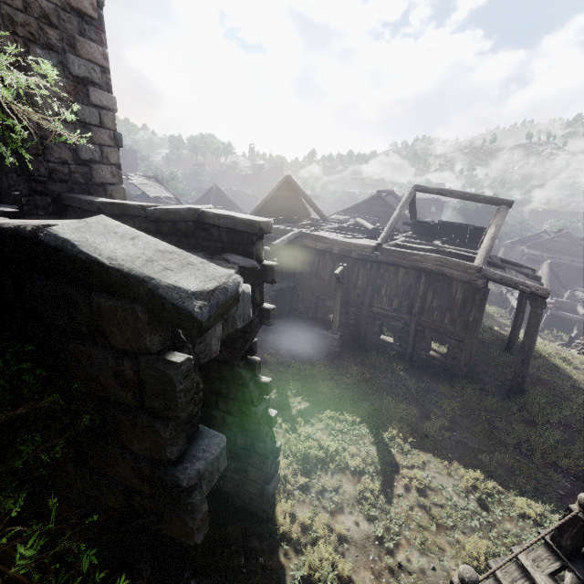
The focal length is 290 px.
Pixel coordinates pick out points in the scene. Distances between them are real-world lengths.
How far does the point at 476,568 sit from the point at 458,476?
8.10 feet

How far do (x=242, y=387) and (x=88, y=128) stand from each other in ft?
22.3

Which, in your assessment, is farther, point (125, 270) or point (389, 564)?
point (389, 564)

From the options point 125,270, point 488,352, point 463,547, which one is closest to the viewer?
point 125,270

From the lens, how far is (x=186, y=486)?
2080 mm

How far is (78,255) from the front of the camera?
1.79 m

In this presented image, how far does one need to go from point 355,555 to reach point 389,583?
2.62 feet

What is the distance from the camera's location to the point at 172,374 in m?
1.83

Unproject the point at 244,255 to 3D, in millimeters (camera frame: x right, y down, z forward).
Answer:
(-841, -633, 5129)

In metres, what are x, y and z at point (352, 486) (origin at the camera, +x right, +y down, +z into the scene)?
(1.74, 5.58, 8.36)

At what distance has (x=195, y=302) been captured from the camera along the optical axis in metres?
1.64

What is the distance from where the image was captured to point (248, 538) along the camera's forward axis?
6598 millimetres

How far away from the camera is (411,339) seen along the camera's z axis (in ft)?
47.4

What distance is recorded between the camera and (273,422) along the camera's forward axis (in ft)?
21.0

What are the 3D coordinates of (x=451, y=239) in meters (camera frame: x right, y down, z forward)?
(11.21, -3.69, 20.56)

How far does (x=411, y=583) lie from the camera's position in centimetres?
631

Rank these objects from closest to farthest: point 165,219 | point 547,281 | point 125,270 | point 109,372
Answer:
1. point 125,270
2. point 109,372
3. point 165,219
4. point 547,281

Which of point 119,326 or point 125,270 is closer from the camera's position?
point 125,270

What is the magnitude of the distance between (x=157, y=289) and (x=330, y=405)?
11091 millimetres

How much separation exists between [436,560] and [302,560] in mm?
3195

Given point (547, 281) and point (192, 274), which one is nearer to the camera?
point (192, 274)

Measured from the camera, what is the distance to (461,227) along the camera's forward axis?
18766 mm

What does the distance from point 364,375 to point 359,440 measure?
12.8 feet
